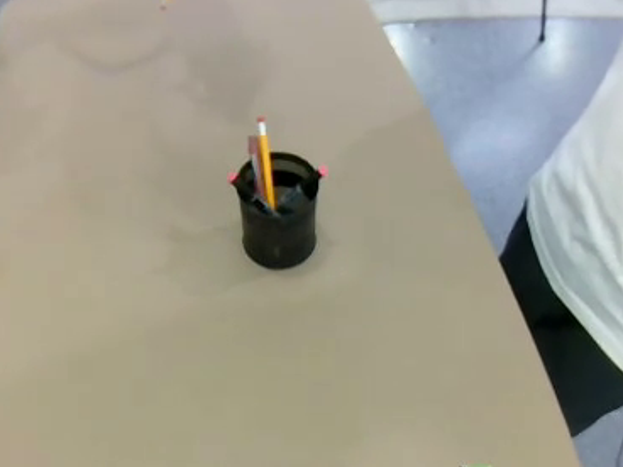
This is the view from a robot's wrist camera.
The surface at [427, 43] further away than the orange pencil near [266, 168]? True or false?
true

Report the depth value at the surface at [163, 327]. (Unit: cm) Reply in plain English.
The distance from the camera to the surface at [163, 327] is 62 cm.

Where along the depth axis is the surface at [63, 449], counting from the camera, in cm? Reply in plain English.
The estimated depth of the surface at [63, 449] from the camera is 54 cm.

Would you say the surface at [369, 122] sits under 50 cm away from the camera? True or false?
false

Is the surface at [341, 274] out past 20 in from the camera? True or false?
true

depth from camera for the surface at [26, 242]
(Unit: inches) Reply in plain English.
The camera is separated from the surface at [26, 242] by 27 in.

